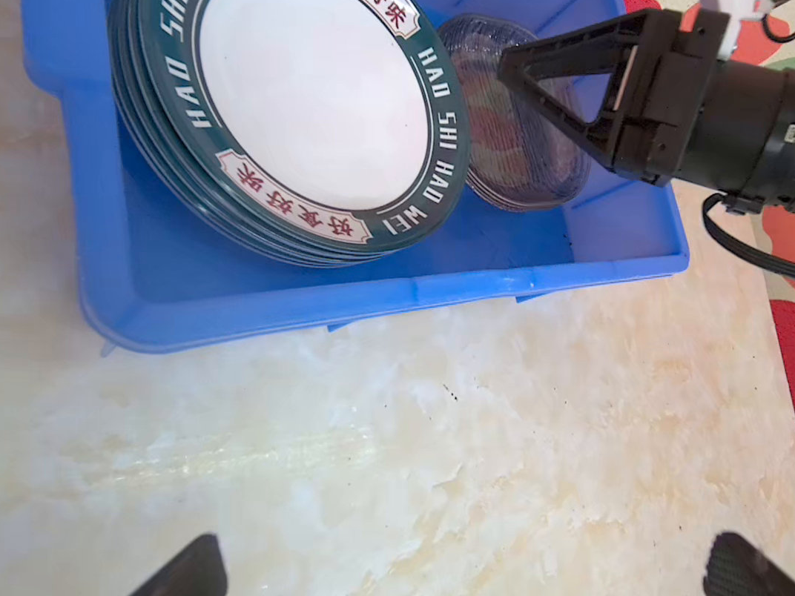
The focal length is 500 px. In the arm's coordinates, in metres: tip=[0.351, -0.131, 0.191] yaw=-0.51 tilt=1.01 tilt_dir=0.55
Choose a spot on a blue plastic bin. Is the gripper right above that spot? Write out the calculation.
Blue plastic bin: at (145, 310)
Where the gripper would land: (217, 513)
Gap right in the image ≈ -0.052 m
Gap up in the image ≈ 0.056 m
Image right, in the arm's axes = (cos(yaw), sin(yaw)) = (cos(-0.51), sin(-0.51)) = (0.873, -0.488)
Image up, in the arm's axes = (-sin(yaw), cos(yaw)) = (0.488, 0.873)
Move = gap right * image right + gap up * image up = -0.052 * (0.873, -0.488) + 0.056 * (0.488, 0.873) = (-0.018, 0.074) m
New position = tip + move = (0.351, -0.131) + (-0.018, 0.074) = (0.333, -0.057) m
Distance to move = sqrt((-0.018)^2 + 0.074^2) = 0.076 m
Lined up (within 0.02 m)? 0.076 >= 0.02, so no
